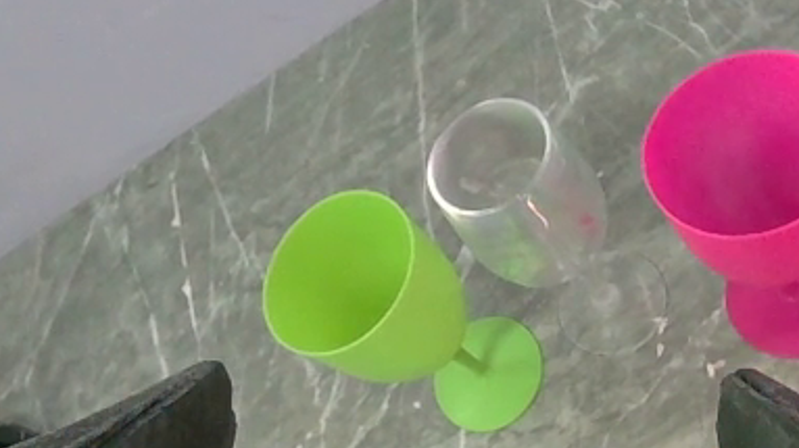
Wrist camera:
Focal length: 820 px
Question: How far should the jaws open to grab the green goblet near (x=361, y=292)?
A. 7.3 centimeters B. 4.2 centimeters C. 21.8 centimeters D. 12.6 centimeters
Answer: A.

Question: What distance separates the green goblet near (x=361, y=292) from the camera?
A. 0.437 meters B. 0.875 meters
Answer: A.

